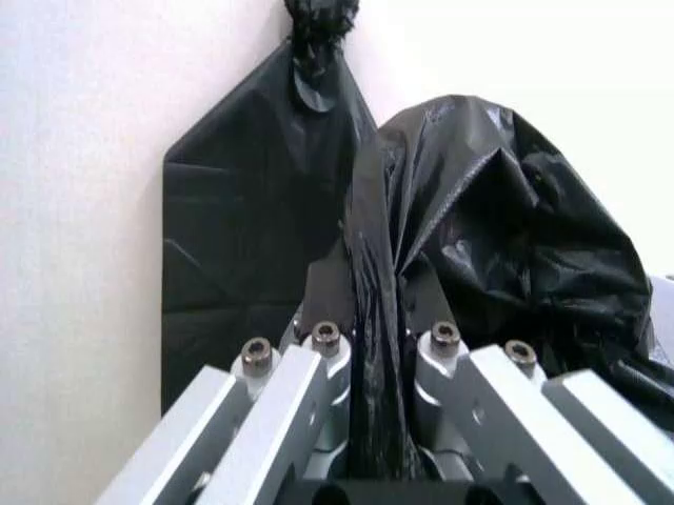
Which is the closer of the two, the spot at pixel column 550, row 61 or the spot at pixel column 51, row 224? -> The spot at pixel column 51, row 224.
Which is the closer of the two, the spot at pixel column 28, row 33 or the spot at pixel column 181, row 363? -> The spot at pixel column 28, row 33.
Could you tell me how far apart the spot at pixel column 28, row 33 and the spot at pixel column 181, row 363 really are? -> 27.1 cm.
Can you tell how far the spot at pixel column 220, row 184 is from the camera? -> 37.8 cm.
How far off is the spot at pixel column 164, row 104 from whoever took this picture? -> 35.4 cm.
